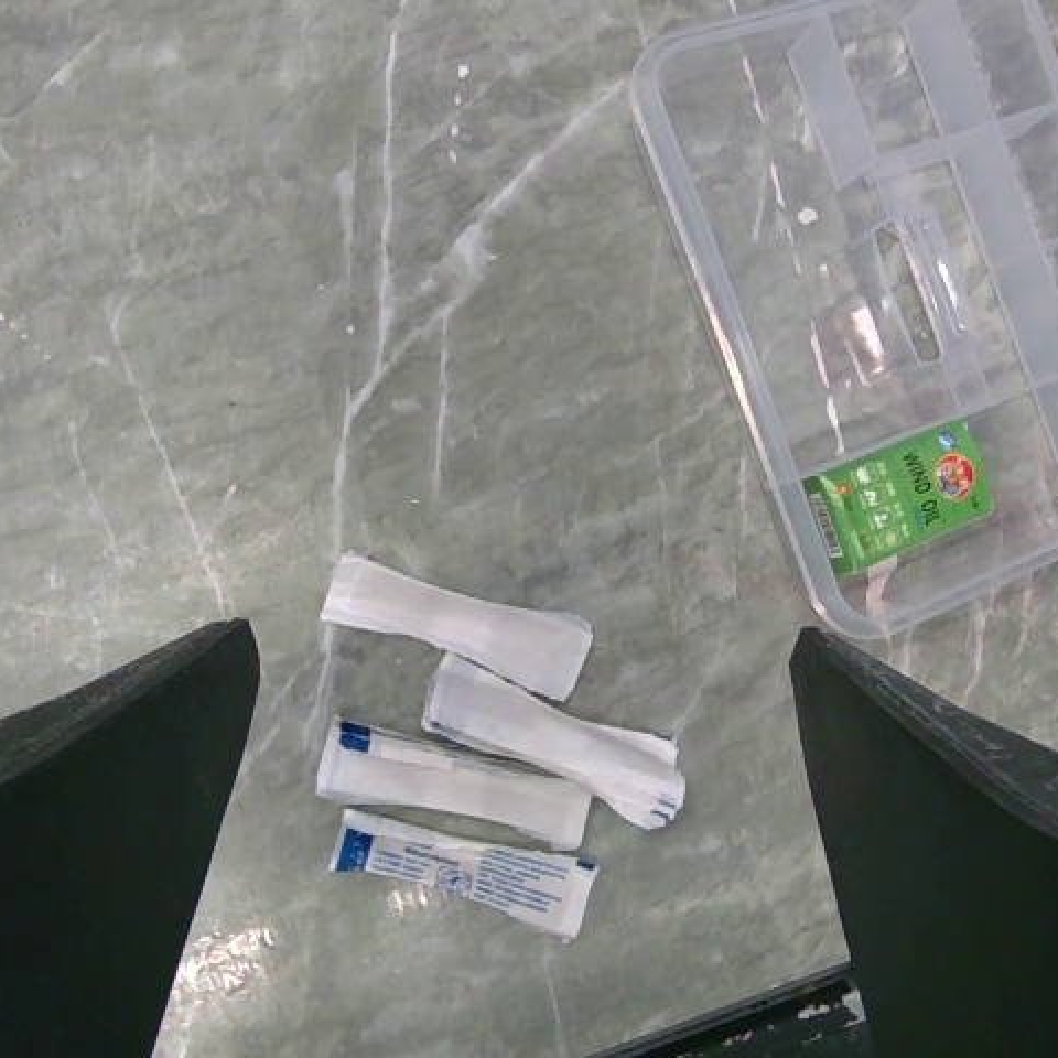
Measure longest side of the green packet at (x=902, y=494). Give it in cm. 5.9 centimeters
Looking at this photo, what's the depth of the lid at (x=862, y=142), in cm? 34.2 centimeters
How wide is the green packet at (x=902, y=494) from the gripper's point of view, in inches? 1.3 inches
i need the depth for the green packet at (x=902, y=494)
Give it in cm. 31.3 centimeters
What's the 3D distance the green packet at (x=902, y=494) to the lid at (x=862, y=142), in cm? 13.2 centimeters
